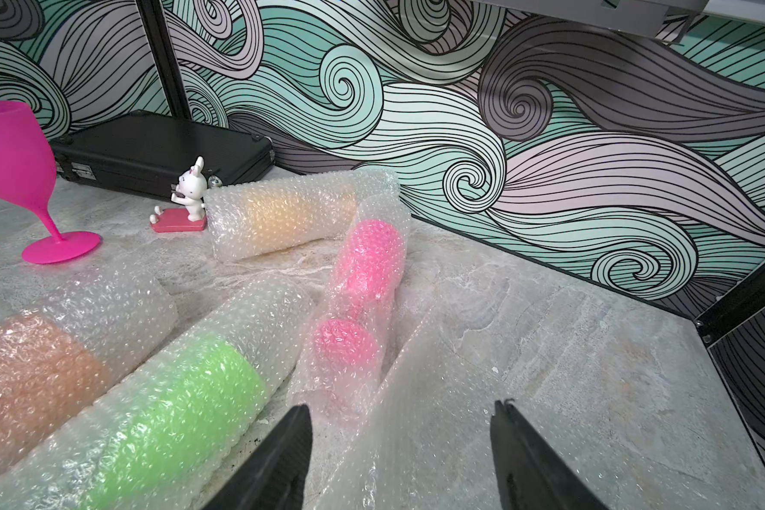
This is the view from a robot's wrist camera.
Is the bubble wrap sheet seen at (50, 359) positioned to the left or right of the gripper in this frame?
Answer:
left
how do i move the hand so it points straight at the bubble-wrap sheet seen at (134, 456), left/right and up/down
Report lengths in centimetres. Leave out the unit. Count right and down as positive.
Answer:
[-17.6, +11.1]
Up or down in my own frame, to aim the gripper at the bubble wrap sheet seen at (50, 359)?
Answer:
down
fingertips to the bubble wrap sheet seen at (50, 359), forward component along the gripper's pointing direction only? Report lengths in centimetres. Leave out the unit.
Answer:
10.7
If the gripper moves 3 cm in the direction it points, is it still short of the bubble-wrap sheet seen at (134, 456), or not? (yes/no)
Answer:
Yes.
